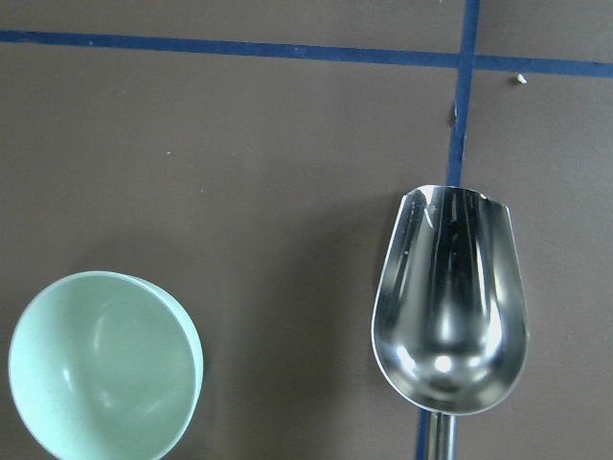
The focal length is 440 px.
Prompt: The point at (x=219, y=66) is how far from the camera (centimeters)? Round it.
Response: 34 cm.

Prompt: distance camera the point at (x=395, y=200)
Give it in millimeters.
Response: 323 mm.

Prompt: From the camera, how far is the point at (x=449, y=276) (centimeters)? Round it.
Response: 30 cm.

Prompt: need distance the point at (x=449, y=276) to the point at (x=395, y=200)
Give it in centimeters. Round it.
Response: 7 cm.

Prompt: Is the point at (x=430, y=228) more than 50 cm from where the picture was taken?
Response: No.

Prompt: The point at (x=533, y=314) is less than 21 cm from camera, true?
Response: No.

